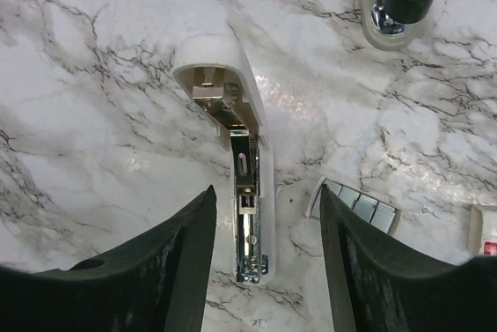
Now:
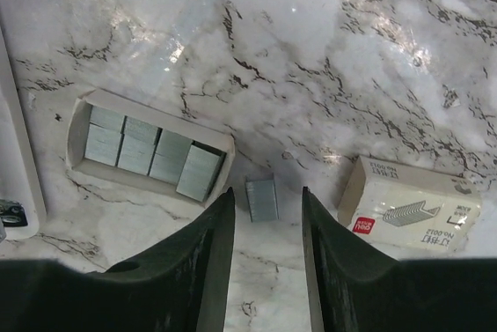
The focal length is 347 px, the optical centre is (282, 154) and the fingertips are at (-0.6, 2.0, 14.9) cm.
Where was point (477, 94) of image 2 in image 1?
out of view
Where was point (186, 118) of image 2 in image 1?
[363, 192]
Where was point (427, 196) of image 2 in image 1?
out of view
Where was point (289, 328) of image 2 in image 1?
out of view
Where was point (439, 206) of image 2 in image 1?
out of view
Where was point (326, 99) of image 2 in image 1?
[442, 170]
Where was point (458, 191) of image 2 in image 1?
out of view
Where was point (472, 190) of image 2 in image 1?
out of view
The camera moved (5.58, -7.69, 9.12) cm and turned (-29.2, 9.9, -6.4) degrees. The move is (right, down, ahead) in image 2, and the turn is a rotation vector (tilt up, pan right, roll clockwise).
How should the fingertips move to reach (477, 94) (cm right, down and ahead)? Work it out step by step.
Same point in image 1: out of view, so can't triangulate
Depth by eye ≈ 13.8 cm
Right of the camera = (x − centre x) × depth ÷ focal length = (477 − 282) × 13.8 ÷ 347 = 7.8 cm
Down from the camera = (y − centre y) × depth ÷ focal length = (94 − 154) × 13.8 ÷ 347 = -2.4 cm
Offset = (right, down, depth) − fingertips = (7.8, -2.4, 13.8) − (-0.6, 2.0, 14.9) = (8.4, -4.4, -1.1) cm
Is that point where the fingertips would close? no
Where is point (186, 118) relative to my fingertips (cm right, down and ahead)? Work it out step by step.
Same point in image 1: (363, 192)
Lens distortion: small
With the camera's turn undone = (363, 192) rotated by (29.2, -9.9, 6.4) degrees = (310, 15)
Parallax in x = 310 − 186 = 124 px
Pixels from centre = 310 − 282 = 28 px
Depth = (focal length × move right − pixels from centre × move ahead) ÷ parallax = (347 × 5.58 − 28 × 9.12) ÷ 124 = (1936.26 − 255.36) ÷ 124 = 1680.9 ÷ 124 = 13.6 cm
Right of the camera = (x − centre x) × depth ÷ focal length = (186 − 282) × 13.6 ÷ 347 = -3.8 cm
Down from the camera = (y − centre y) × depth ÷ focal length = (118 − 154) × 13.6 ÷ 347 = -1.4 cm
Offset = (right, down, depth) − fingertips = (-3.8, -1.4, 13.6) − (-0.6, 2.0, 14.9) = (-3.2, -3.4, -1.3) cm
Is that point where the fingertips would close? no
